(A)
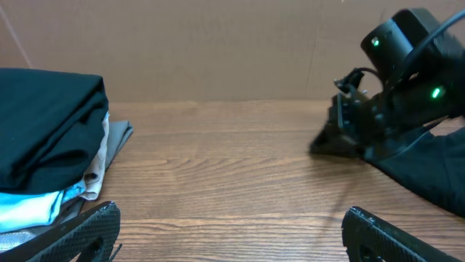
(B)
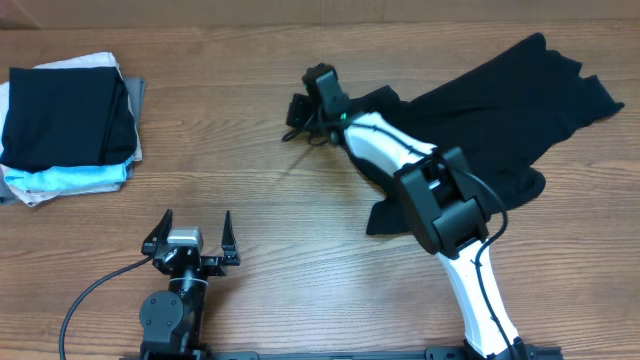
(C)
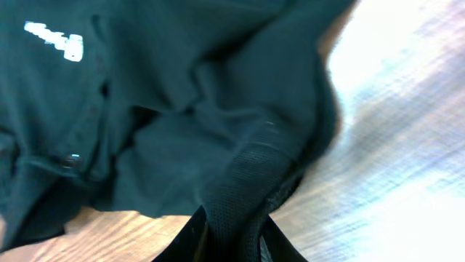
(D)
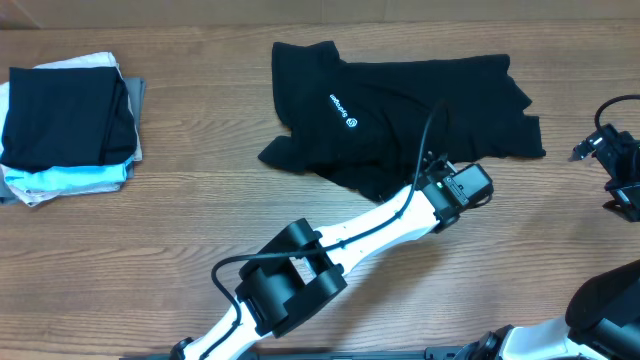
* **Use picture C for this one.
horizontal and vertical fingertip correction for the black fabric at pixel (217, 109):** left: 0.9 cm; up: 2.4 cm
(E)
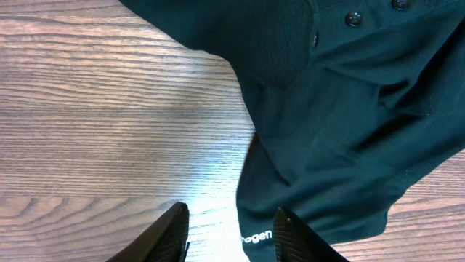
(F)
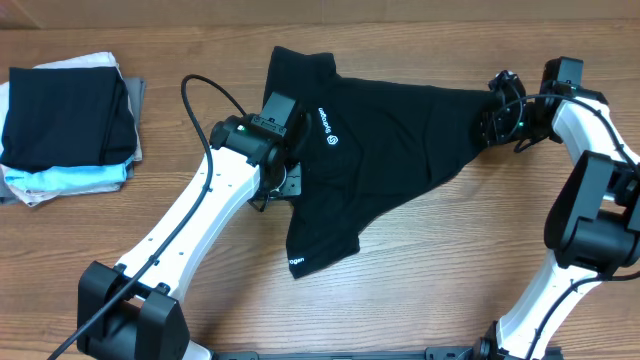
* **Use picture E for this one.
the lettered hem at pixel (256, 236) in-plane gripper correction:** right: 2.5 cm; down: 12.7 cm
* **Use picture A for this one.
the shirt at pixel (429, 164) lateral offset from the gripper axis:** right: 32.0 cm
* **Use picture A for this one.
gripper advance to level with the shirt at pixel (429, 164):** 24.9 cm
